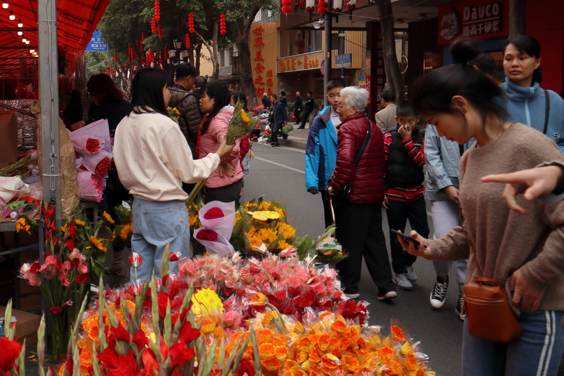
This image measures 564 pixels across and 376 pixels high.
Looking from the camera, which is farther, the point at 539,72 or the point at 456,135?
the point at 539,72

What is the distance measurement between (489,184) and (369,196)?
2.57m

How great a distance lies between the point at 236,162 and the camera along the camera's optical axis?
5.07m

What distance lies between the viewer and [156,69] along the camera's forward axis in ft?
10.7

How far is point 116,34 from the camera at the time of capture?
118 ft

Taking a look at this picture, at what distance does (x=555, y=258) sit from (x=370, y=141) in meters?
2.78

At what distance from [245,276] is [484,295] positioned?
2.90 feet

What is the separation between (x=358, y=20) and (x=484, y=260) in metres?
18.7

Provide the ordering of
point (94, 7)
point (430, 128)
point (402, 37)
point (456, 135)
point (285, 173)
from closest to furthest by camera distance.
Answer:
point (456, 135)
point (430, 128)
point (94, 7)
point (285, 173)
point (402, 37)

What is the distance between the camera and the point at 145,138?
3098 mm

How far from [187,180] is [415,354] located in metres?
1.76

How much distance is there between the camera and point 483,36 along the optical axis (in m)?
14.2

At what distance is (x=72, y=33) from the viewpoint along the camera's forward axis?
10742 mm

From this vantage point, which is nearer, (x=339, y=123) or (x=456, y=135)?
(x=456, y=135)

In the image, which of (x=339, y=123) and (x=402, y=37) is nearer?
(x=339, y=123)

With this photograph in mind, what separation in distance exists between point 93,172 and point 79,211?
0.31 metres

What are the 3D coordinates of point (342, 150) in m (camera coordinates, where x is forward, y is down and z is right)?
(4.29, -0.28, 0.45)

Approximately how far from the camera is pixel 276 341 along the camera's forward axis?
1652mm

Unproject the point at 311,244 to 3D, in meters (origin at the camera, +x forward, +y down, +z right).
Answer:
(3.28, 0.33, 0.17)

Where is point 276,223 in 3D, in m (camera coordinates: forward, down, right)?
(3.50, 0.22, -0.03)

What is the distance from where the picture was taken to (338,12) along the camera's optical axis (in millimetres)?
16172

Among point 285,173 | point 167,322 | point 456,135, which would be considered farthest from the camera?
point 285,173

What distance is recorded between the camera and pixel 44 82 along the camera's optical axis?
3205mm
